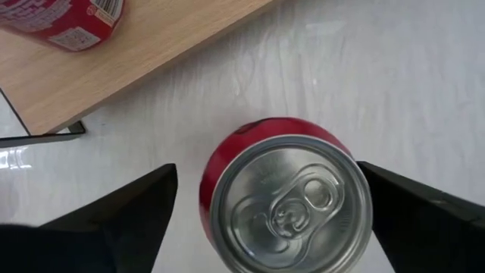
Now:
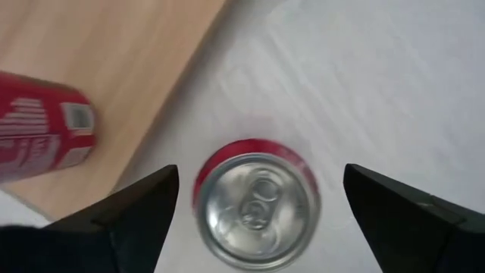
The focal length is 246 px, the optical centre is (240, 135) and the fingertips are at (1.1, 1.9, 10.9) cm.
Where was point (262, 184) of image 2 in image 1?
[314, 185]
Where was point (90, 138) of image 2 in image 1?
[107, 29]
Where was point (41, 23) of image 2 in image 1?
out of view
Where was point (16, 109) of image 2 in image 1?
out of view
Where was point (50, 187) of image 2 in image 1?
[21, 62]
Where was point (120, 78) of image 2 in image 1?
out of view
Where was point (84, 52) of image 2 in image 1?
out of view
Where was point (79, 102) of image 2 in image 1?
out of view
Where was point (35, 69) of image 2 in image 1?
out of view
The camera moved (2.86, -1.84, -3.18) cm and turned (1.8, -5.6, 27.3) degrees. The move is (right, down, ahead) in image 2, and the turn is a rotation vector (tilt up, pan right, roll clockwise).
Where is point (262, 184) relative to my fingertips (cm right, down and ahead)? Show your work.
Same point in image 1: (314, 185)
Lens distortion: small
Without the rotation = (314, 185) rotated by (-1.8, 5.6, -27.3) degrees = (358, 148)
Parallax in x = 358 - 262 = 96 px
Pixels from centre = 358 - 240 = 118 px
Depth = (focal length * move right - pixels from centre * move ahead) / parallax = (246 * 2.86 - 118 * (-3.18)) / 96 = (703.56 - (-375.24)) / 96 = 1078.8 / 96 = 11.2 cm
Right of the camera = (x - centre x) * depth / focal length = (262 - 240) * 11.2 / 246 = 1.0 cm
Down from the camera = (y - centre y) * depth / focal length = (184 - 135) * 11.2 / 246 = 2.2 cm
From the fingertips = (right, down, depth) - fingertips = (1.0, 2.2, 11.2) - (1.1, 1.9, 10.9) = (-0.1, 0.3, 0.3) cm
Would closing now pinch that exact spot? yes
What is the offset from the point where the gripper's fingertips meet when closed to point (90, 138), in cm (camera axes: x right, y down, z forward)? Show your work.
Same point in image 1: (107, 29)
Lens distortion: small
Without the rotation = (107, 29) rotated by (-1.8, 5.6, -27.3) degrees = (108, 106)
Parallax in y = 106 - 138 = -32 px
Pixels from centre = 106 - 135 = -29 px
Depth = (focal length * move down - pixels from centre * move ahead) / parallax = (246 * (-1.84) - (-29) * (-3.18)) / (-32) = (-452.64 - 92.22) / (-32) = -544.86 / (-32) = 17.0 cm
Right of the camera = (x - centre x) * depth / focal length = (90 - 240) * 17.0 / 246 = -10.4 cm
Down from the camera = (y - centre y) * depth / focal length = (138 - 135) * 17.0 / 246 = 0.2 cm
From the fingertips = (right, down, depth) - fingertips = (-10.4, 0.2, 17.0) - (1.1, 1.9, 10.9) = (-11.5, -1.7, 6.1) cm
Would closing now pinch that exact spot? no
